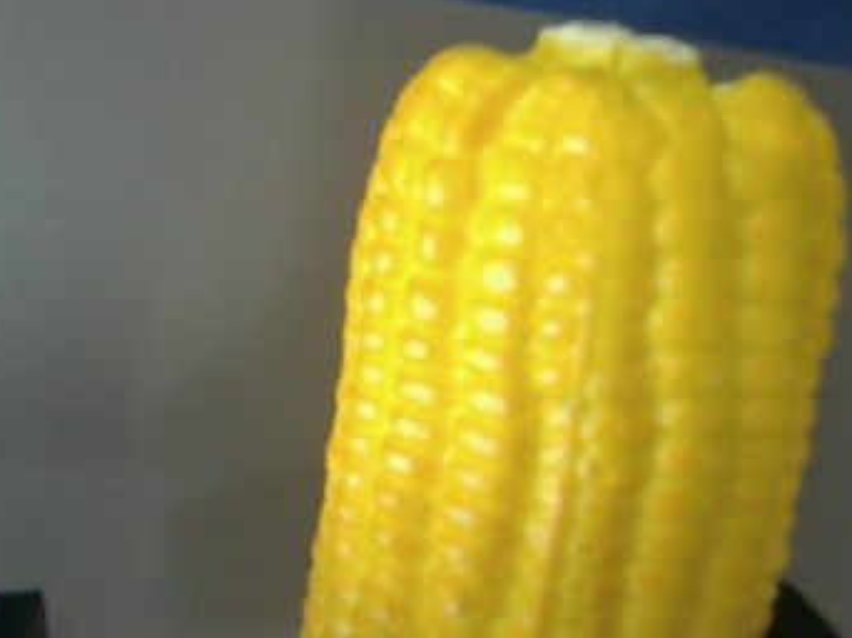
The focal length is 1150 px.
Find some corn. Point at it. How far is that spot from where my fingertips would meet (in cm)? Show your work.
Where the fingertips would meet: pixel (379, 617), depth: about 16.0 cm
Corn: pixel (591, 297), depth: about 10.5 cm
Ahead = object depth - fingertip depth = 10.5 - 16.0 = -5.5 cm
Right of the fingertips: about 1.5 cm
Down from the fingertips: about -4.9 cm
Straight-line distance = sqrt(ahead^2 + right^2 + down^2) = sqrt((-5.5)^2 + 1.5^2 + (-4.9)^2) = 7.5 cm
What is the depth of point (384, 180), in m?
0.12
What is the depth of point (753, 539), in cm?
11.1
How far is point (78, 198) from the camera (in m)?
0.15
